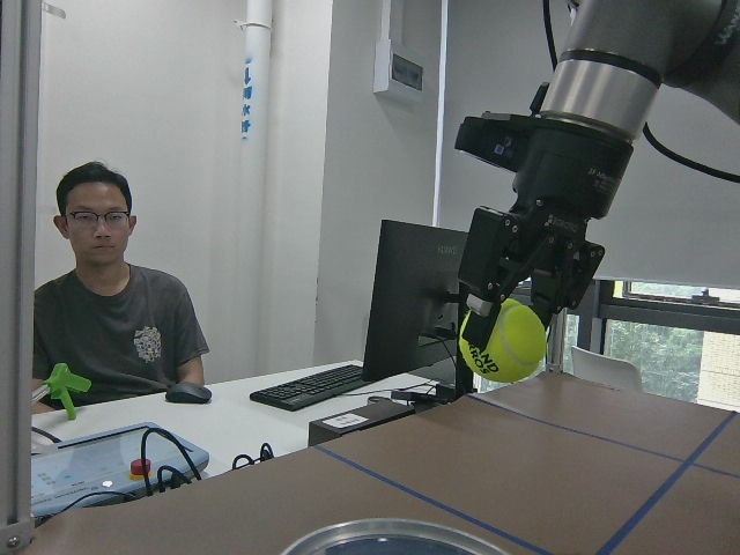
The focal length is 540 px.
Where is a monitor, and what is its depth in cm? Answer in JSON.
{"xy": [414, 306], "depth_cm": 113.9}
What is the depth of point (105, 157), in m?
2.239
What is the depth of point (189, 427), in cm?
109.8
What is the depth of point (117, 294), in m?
1.474
